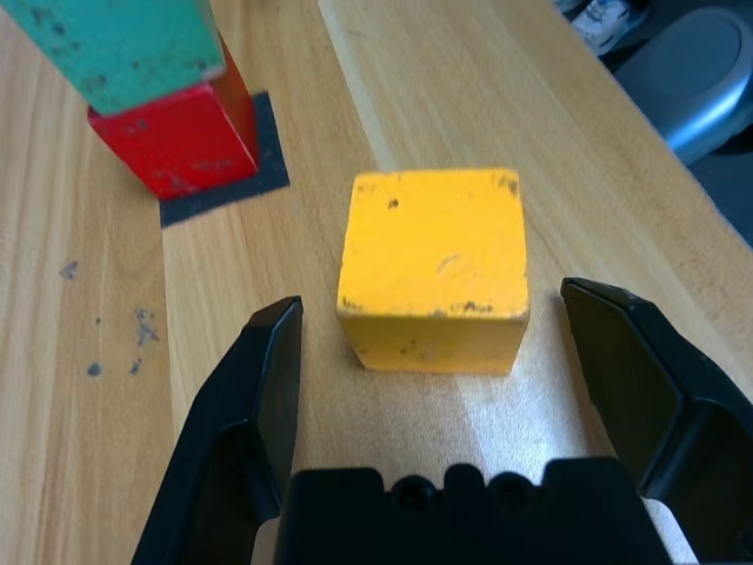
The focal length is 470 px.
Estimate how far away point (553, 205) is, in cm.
15.0
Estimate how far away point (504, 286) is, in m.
0.096
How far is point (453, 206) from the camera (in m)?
0.107
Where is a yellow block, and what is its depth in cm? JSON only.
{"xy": [432, 293], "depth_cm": 9.8}
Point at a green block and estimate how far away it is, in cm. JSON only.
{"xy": [126, 53], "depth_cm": 12.4}
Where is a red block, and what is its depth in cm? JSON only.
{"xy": [190, 141], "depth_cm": 15.3}
